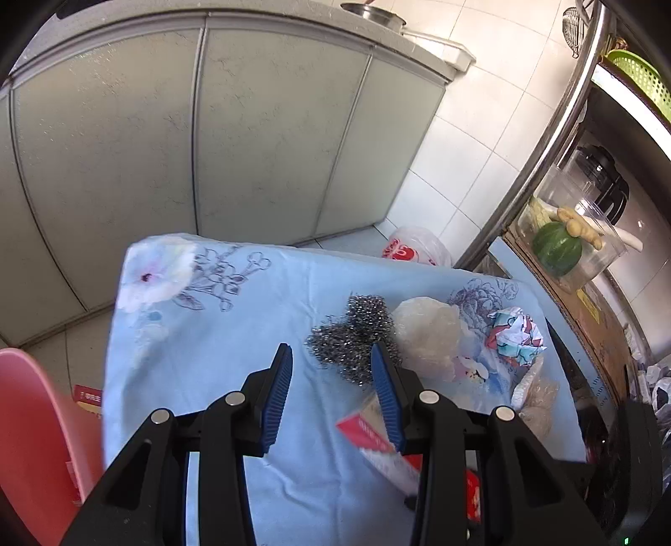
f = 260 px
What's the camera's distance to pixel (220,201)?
56.8 centimetres
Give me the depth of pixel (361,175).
80.2 centimetres
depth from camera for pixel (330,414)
16.8 centimetres
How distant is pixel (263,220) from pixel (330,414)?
63.9 centimetres
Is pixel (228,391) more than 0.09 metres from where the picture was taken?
yes
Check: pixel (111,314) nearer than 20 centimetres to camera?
no
